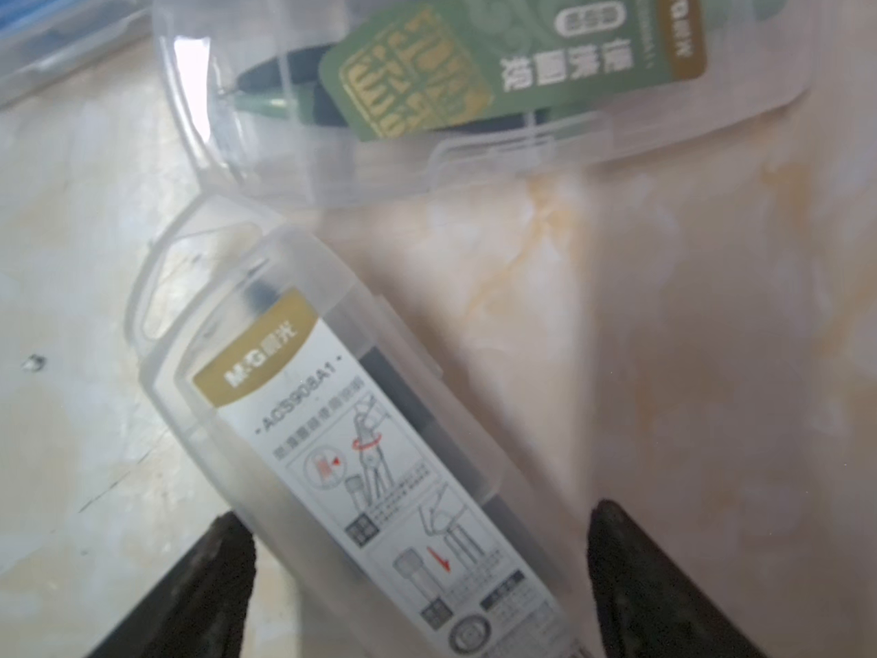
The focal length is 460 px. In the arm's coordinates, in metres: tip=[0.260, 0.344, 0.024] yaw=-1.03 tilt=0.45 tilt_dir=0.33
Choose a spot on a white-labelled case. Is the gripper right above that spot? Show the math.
White-labelled case: pixel (349, 446)
Where the gripper would land: (425, 537)
Offset right in the image ~ -0.014 m
Offset up in the image ~ 0.023 m
Image right, in the arm's axes = (cos(yaw), sin(yaw)) = (cos(-1.03), sin(-1.03)) = (0.515, -0.857)
Image up, in the arm's axes = (-sin(yaw), cos(yaw)) = (0.857, 0.515)
Move = offset right * image right + offset up * image up = -0.014 * (0.515, -0.857) + 0.023 * (0.857, 0.515) = (0.013, 0.024) m
Target = tip + move = (0.260, 0.344) + (0.013, 0.024) = (0.273, 0.368) m
Distance to move = sqrt(0.013**2 + 0.024**2) = 0.027 m
Lined up (within 0.02 m)? 0.027 >= 0.02, so no
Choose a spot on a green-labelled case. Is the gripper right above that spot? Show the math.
Green-labelled case: pixel (491, 55)
Where the gripper would land: (425, 537)
Offset right in the image ~ 0.012 m
Offset up in the image ~ 0.090 m
Image right, in the arm's axes = (cos(yaw), sin(yaw)) = (cos(-1.03), sin(-1.03)) = (0.515, -0.857)
Image up, in the arm's axes = (-sin(yaw), cos(yaw)) = (0.857, 0.515)
Move = offset right * image right + offset up * image up = 0.012 * (0.515, -0.857) + 0.090 * (0.857, 0.515) = (0.083, 0.036) m
Target = tip + move = (0.260, 0.344) + (0.083, 0.036) = (0.343, 0.380) m
Distance to move = sqrt(0.083**2 + 0.036**2) = 0.090 m
Lined up (within 0.02 m)? 0.090 >= 0.02, so no
